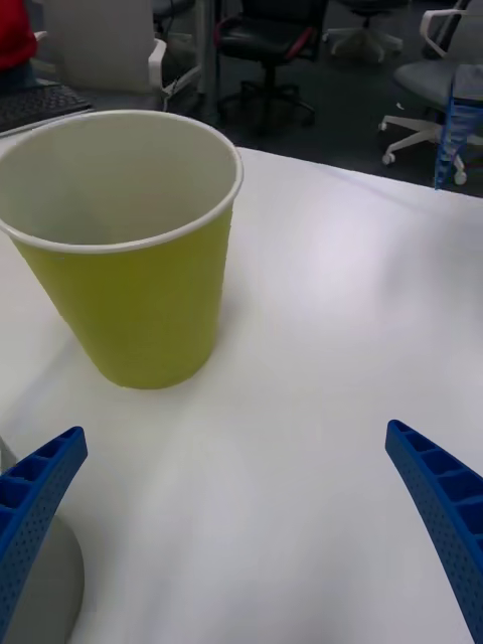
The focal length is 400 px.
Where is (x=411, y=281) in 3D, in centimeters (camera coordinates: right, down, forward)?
(24.6, -6.2, 56.8)

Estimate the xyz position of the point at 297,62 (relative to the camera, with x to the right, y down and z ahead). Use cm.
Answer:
(48.5, -221.4, 332.2)

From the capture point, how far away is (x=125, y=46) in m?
1.639

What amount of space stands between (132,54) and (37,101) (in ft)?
3.296

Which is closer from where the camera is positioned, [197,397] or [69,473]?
[69,473]

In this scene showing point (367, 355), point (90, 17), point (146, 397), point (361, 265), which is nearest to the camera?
point (146, 397)

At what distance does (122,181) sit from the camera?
418 millimetres

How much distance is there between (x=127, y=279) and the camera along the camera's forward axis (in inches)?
11.18

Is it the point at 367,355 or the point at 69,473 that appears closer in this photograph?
the point at 69,473

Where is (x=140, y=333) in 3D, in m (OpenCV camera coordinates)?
(-0.089, 0.008, 0.354)

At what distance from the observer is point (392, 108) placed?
2791 millimetres

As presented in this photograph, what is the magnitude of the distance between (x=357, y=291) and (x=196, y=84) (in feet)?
9.797

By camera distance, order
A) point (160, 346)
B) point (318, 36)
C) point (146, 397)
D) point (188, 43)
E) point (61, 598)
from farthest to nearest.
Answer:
1. point (188, 43)
2. point (318, 36)
3. point (146, 397)
4. point (160, 346)
5. point (61, 598)

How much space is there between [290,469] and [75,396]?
0.810 ft

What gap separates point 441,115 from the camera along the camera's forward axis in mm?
2394

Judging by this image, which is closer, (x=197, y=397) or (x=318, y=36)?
(x=197, y=397)

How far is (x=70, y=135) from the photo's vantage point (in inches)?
14.73

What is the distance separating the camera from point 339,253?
60.2cm

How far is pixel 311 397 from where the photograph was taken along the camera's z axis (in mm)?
447

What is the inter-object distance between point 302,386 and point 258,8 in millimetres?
2654

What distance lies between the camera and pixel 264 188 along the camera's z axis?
0.708m

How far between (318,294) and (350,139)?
92.45 inches

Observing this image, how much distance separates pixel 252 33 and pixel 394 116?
114.8cm
